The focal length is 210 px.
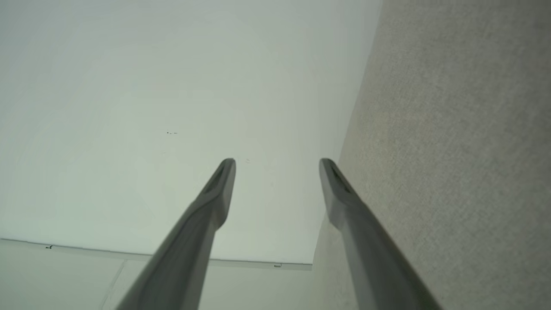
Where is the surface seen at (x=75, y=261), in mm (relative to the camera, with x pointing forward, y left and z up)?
(964, 959, -528)

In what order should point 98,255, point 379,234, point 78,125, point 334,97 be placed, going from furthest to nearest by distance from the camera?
point 98,255
point 78,125
point 334,97
point 379,234

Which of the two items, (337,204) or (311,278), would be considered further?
(311,278)

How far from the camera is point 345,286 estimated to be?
36.4cm

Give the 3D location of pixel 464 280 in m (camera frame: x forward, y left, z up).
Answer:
(0.149, -0.143, -0.097)

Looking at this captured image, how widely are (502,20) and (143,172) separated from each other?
94.9 cm

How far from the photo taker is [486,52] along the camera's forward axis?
5.56 inches

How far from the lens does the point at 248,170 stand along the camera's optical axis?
2.539 feet

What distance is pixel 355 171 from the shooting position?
0.359m

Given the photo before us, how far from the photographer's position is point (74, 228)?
41.35 inches

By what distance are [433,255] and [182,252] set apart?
0.696 feet

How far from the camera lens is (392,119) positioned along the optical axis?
0.254 metres

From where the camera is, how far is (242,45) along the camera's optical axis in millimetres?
542

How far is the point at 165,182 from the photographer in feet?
2.708

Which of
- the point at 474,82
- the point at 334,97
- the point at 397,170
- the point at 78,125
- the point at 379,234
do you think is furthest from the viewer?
the point at 78,125

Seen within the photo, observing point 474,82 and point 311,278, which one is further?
point 311,278

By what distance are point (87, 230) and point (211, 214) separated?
1405 mm

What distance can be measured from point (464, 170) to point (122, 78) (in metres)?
0.773

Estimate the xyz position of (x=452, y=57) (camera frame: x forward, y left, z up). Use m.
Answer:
(0.170, -0.150, 0.079)

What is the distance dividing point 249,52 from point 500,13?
502 mm

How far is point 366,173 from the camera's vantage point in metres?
0.313

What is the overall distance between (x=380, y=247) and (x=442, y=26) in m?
0.223

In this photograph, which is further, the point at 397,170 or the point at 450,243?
the point at 397,170
